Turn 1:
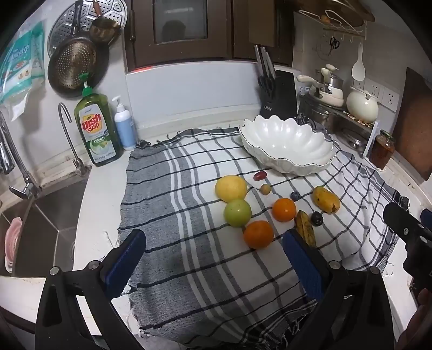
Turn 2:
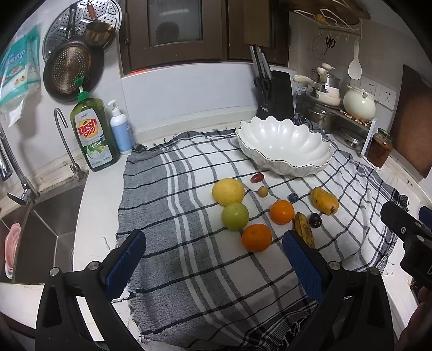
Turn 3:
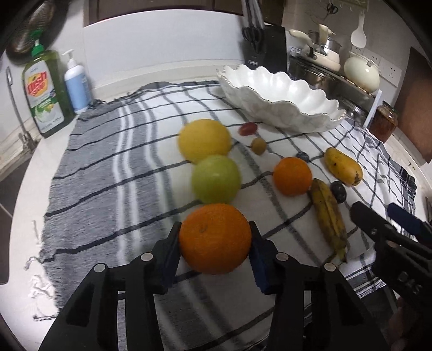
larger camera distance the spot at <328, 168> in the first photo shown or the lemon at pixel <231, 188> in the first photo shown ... The spot at <328, 168> in the first photo shown.
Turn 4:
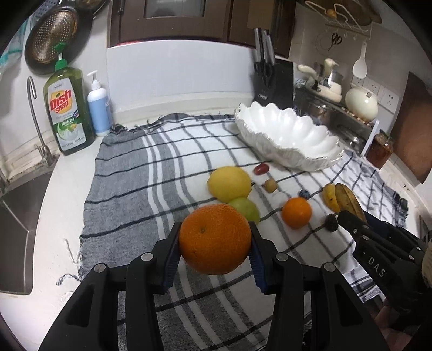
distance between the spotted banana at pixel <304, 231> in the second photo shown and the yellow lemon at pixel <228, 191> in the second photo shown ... 0.15 metres.
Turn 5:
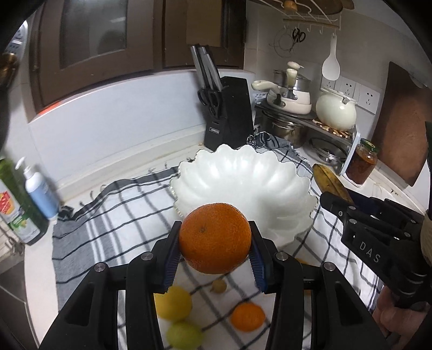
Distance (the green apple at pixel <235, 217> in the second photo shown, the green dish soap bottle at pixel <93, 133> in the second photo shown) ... 0.44 metres.
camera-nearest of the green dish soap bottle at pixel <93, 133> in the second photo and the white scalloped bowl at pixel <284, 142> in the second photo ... The green dish soap bottle.
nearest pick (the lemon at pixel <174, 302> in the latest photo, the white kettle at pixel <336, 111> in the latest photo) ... The lemon.
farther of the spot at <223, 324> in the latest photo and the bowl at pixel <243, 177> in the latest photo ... The bowl at pixel <243, 177> in the latest photo.
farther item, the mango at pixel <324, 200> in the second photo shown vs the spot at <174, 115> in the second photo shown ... The spot at <174, 115> in the second photo shown.
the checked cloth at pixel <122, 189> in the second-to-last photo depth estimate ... 0.25 metres.
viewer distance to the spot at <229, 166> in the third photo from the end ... 0.15 metres.
